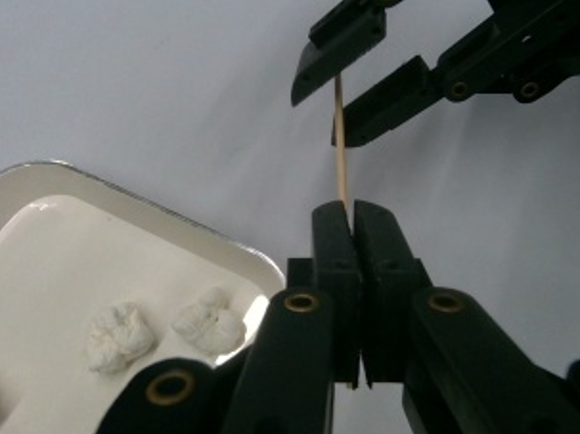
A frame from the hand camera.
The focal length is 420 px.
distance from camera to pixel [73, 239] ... 19 centimeters.
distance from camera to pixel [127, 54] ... 24 centimeters.
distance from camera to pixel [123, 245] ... 18 centimeters.
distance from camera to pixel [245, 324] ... 17 centimeters.
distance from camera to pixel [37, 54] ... 24 centimeters.
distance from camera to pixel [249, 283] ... 17 centimeters.
